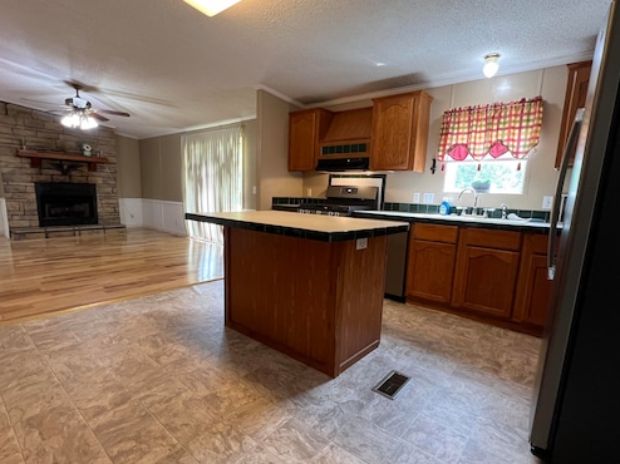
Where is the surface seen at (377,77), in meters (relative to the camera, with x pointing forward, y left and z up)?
(3.57, -0.74, 1.69)

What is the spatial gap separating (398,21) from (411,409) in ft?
8.76

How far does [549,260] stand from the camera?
4.92 ft

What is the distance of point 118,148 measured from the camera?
7961mm

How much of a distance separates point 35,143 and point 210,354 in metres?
7.07

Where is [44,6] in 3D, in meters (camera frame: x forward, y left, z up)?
(2.60, 2.11, 1.79)

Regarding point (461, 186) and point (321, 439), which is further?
point (461, 186)

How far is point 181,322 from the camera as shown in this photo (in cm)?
259

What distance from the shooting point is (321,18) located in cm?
250

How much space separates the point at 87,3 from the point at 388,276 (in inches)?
137

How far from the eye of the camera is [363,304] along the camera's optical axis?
207cm

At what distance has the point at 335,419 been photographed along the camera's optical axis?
1.54 m

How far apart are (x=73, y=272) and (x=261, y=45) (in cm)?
347

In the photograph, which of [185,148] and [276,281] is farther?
[185,148]

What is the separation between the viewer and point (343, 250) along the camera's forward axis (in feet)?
5.88

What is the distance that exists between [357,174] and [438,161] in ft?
3.42

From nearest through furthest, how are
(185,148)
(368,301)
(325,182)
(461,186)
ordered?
(368,301) < (461,186) < (325,182) < (185,148)

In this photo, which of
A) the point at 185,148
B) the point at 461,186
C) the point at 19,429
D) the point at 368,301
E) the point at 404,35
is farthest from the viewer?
the point at 185,148

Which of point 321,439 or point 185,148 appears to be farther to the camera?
point 185,148

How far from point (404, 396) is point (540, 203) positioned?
2408 mm

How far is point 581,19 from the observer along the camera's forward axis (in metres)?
2.31

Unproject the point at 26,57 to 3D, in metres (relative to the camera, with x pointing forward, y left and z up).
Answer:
(3.70, 3.23, 1.99)

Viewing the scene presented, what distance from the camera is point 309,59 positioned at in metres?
3.23
